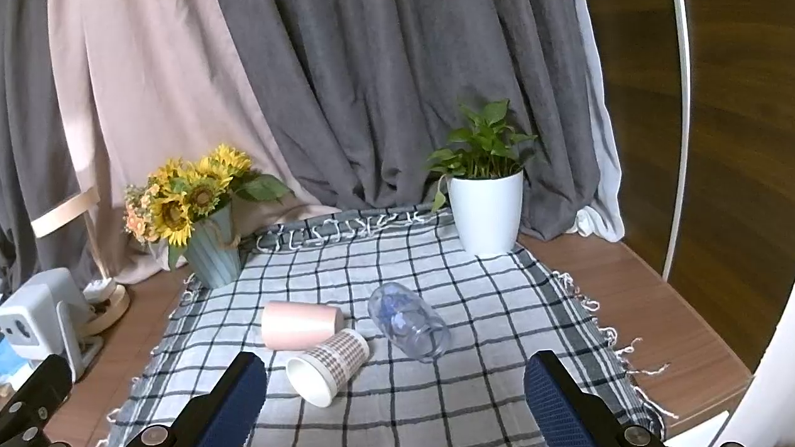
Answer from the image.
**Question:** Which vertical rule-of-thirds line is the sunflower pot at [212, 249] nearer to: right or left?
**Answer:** left

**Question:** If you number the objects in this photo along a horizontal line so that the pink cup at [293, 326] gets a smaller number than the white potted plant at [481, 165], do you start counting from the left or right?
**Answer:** left

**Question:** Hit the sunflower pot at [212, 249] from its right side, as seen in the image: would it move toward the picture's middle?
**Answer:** no

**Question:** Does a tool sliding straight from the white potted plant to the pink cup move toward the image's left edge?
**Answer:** yes

